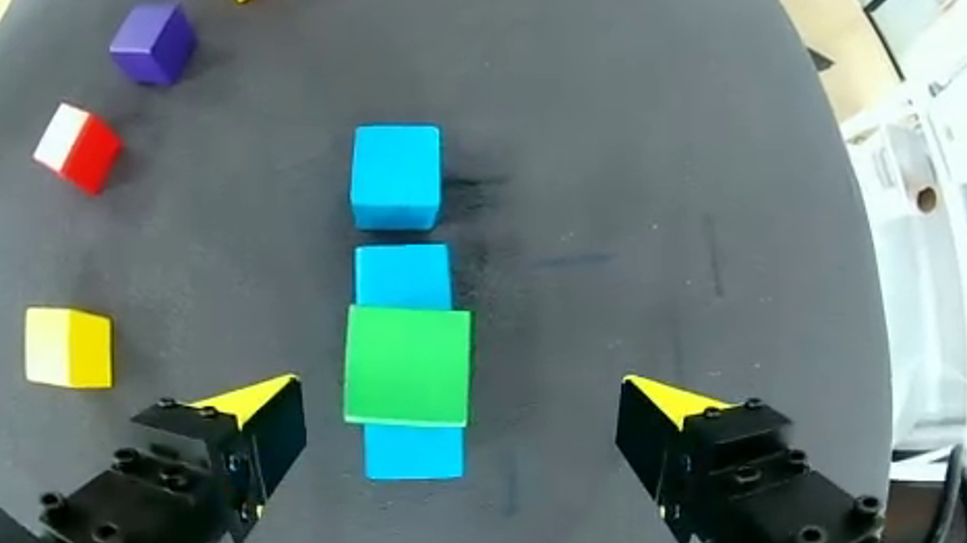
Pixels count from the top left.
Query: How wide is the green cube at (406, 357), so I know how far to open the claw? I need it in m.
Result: It measures about 0.030 m.
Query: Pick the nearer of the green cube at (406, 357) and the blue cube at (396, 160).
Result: The green cube is nearer the lens.
